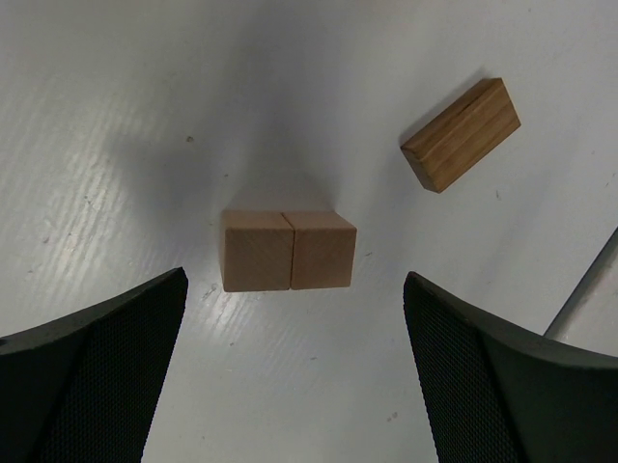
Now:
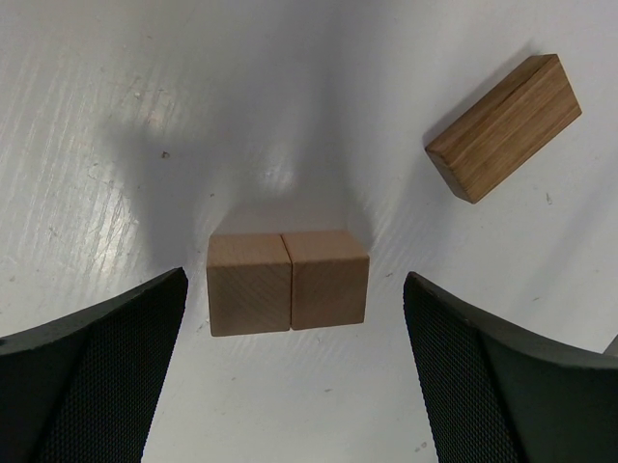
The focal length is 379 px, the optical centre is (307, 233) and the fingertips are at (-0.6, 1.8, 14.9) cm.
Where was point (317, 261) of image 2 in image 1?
[314, 229]
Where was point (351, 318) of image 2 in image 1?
[340, 280]
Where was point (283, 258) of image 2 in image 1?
[286, 226]
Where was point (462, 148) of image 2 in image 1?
[430, 146]
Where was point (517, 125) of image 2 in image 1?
[472, 131]
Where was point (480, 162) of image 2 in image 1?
[444, 159]
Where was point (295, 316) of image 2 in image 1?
[294, 277]
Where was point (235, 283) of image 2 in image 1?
[247, 244]
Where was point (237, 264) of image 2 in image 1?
[249, 228]
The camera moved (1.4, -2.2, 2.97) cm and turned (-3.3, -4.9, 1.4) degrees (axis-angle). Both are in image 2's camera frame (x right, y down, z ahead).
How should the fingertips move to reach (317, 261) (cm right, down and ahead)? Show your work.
Same point in image 1: (314, 229)
Lens distortion: small
With the camera's turn undone = (314, 229) rotated by (3.3, 4.9, -1.4) degrees = (346, 206)
Disparity in y = 206 - 261 = -55 px
Pixels from centre = 206 - 233 = -27 px
Depth = (focal length × move down - pixels from centre × move ahead) / disparity = (379 × (-2.2) - (-27) × 2.97) / (-55) = (-833.8 - (-80.19)) / (-55) = -753.61 / (-55) = 13.7 cm
Right of the camera = (x - centre x) × depth / focal length = (317 - 307) × 13.7 / 379 = 0.4 cm
Down from the camera = (y - centre y) × depth / focal length = (261 - 233) × 13.7 / 379 = 1.0 cm
Offset = (right, down, depth) - fingertips = (0.4, 1.0, 13.7) - (-0.6, 1.8, 14.9) = (1.0, -0.8, -1.2) cm
Is that point where the fingertips would close? maybe
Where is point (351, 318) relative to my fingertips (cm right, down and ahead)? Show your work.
Same point in image 1: (340, 280)
Lens distortion: small
With the camera's turn undone = (340, 280) rotated by (3.3, 4.9, -1.4) degrees = (374, 257)
Disparity in y = 257 - 318 = -61 px
Pixels from centre = 257 - 233 = 24 px
Depth = (focal length × move down - pixels from centre × move ahead) / disparity = (379 × (-2.2) - 24 × 2.97) / (-61) = (-833.8 - 71.28) / (-61) = -905.08 / (-61) = 14.8 cm
Right of the camera = (x - centre x) × depth / focal length = (351 - 307) × 14.8 / 379 = 1.7 cm
Down from the camera = (y - centre y) × depth / focal length = (318 - 233) × 14.8 / 379 = 3.3 cm
Offset = (right, down, depth) - fingertips = (1.7, 3.3, 14.8) - (-0.6, 1.8, 14.9) = (2.3, 1.5, -0.1) cm
Is that point where the fingertips would close? maybe
